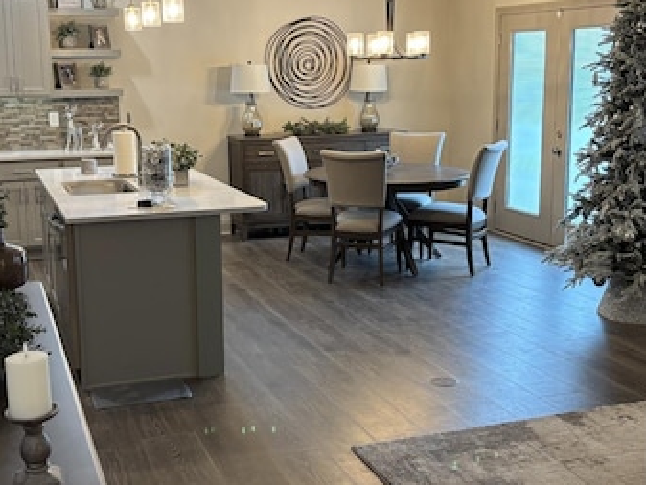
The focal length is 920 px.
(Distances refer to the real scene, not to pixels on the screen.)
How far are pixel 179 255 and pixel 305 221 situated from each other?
9.55ft

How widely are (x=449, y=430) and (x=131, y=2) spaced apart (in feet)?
17.7

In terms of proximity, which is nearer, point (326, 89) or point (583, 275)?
point (583, 275)

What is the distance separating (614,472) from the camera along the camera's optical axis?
3.59m

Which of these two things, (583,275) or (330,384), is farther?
(583,275)

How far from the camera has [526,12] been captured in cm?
791

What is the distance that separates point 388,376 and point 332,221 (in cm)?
231

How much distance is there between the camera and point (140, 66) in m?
8.15

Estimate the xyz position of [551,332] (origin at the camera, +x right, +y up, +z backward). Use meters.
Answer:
(1.36, -0.54, -5.52)

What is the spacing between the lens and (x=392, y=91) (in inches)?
358

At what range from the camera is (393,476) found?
356 cm

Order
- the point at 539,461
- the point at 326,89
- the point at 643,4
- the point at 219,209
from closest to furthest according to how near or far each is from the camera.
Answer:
the point at 539,461 → the point at 219,209 → the point at 643,4 → the point at 326,89

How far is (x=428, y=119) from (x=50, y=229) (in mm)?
4882

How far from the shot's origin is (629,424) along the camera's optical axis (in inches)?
160

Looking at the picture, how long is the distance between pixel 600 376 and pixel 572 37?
3.53 metres

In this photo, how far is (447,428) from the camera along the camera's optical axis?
160 inches

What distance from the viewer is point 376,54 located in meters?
6.96

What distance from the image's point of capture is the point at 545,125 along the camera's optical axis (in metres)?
7.78

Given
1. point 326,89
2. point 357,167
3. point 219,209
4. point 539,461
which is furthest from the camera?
point 326,89

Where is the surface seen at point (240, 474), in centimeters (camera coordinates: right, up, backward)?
(-32, -91, -361)

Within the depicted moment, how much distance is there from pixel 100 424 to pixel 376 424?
124 cm

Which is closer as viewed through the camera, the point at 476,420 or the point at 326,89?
the point at 476,420

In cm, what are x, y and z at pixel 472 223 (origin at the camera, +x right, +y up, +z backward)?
(113, 15, -700)
